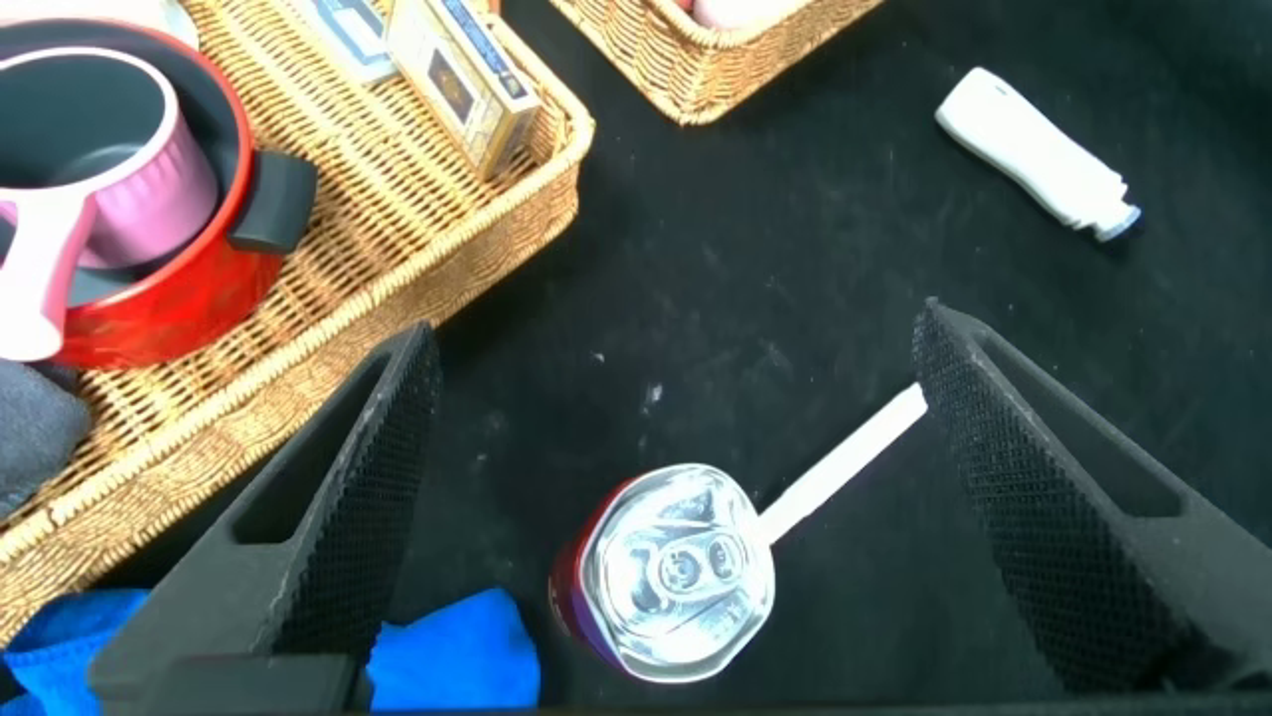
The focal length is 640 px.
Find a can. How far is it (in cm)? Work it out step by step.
Position in the image: (660, 583)
Edge pixels: (597, 510), (748, 639)
Span in pixels = sqrt((748 - 597)^2 + (639 - 510)^2) = 199 px
Actual span ≈ 5.1 cm
Depth = focal length * actual span / span in pixels = 640 * 5.1 / 199 = 16.4 cm
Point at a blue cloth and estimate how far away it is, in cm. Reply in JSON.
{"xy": [452, 663], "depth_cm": 24.1}
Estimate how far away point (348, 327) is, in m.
0.263
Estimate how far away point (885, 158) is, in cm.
42.6
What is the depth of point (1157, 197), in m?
0.453
